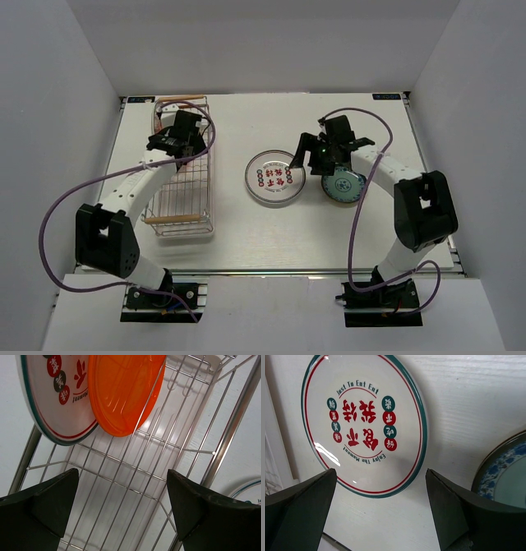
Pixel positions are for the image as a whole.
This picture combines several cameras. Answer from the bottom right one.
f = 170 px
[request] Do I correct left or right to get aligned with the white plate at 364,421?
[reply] Left
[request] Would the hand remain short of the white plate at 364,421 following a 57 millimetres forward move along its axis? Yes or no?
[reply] Yes
